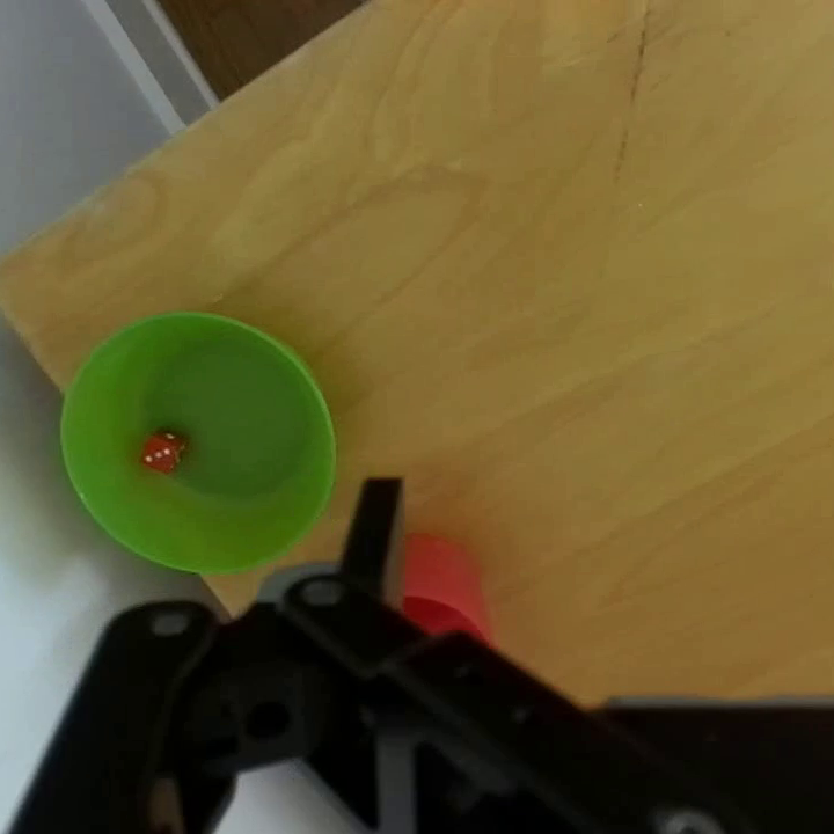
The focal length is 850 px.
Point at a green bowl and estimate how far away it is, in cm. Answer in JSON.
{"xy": [240, 417], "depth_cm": 41.1}
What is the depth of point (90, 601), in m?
0.44
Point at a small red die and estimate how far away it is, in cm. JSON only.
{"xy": [161, 452], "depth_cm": 40.6}
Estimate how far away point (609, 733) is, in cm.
8.0
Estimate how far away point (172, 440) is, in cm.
40.9
